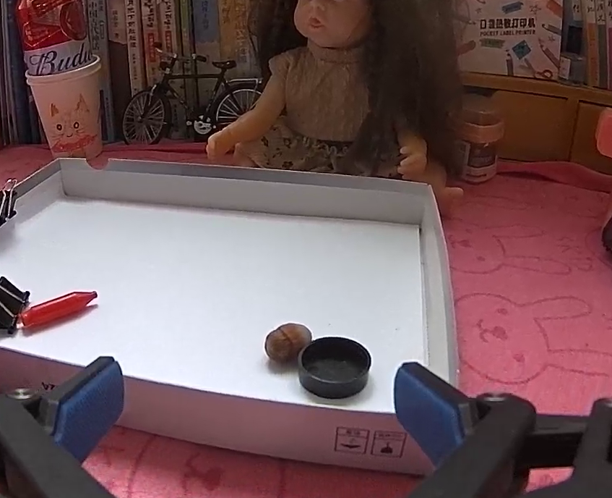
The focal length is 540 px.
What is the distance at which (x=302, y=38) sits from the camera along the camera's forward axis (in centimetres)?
44.6

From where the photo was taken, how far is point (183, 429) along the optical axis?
20.8 cm

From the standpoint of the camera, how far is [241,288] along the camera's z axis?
12.46 inches

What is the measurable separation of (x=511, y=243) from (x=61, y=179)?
366 millimetres

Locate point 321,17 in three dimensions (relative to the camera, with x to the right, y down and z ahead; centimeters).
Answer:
(1.5, -18.1, 39.7)

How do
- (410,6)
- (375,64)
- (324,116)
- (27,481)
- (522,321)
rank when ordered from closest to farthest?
(27,481)
(522,321)
(410,6)
(375,64)
(324,116)

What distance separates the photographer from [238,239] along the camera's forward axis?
1.203ft

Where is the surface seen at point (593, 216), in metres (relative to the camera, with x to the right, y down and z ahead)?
(0.255, -0.028, 0.428)

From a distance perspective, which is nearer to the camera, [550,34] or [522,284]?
[522,284]

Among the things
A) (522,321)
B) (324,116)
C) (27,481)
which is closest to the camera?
(27,481)

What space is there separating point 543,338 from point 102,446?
0.778 feet

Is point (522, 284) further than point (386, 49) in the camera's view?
No

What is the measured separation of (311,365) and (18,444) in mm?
191

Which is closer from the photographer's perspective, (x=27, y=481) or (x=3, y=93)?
(x=27, y=481)

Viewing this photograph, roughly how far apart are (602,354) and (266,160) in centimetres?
32.1

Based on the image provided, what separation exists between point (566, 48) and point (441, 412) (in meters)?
0.498

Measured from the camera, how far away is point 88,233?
368 mm

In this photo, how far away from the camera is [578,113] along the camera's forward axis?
48.2 centimetres

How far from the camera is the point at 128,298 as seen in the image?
0.990ft

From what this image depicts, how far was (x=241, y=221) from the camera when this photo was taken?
1.290 feet

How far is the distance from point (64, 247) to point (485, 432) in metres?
0.335

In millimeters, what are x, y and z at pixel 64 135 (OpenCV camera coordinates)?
(-239, -113, 490)

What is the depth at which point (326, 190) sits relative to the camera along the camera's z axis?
39.3 cm
